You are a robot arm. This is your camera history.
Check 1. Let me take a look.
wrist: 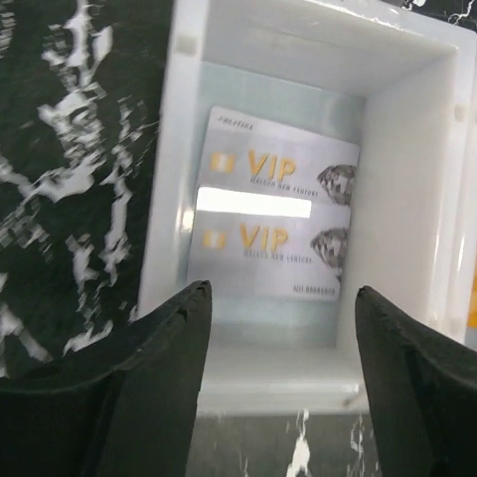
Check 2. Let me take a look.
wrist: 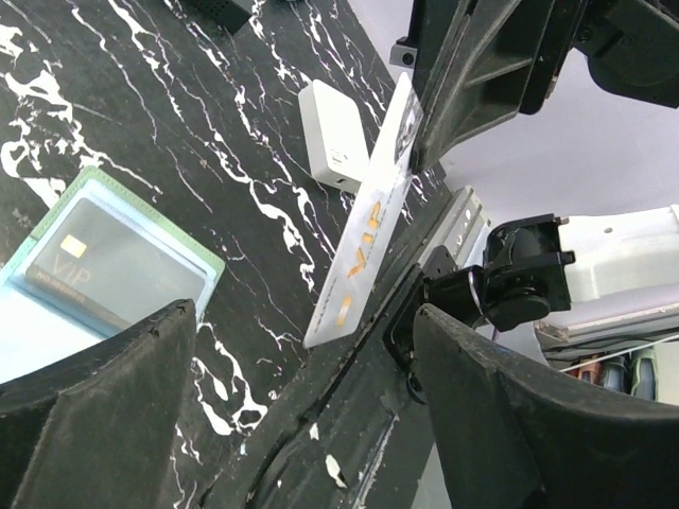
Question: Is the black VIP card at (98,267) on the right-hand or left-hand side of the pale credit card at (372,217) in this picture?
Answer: left

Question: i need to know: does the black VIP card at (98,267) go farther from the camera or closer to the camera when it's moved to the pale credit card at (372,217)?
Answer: closer

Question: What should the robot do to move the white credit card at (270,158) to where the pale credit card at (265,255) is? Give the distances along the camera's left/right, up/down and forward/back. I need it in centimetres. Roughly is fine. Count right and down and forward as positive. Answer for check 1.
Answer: [0, 5, 0]

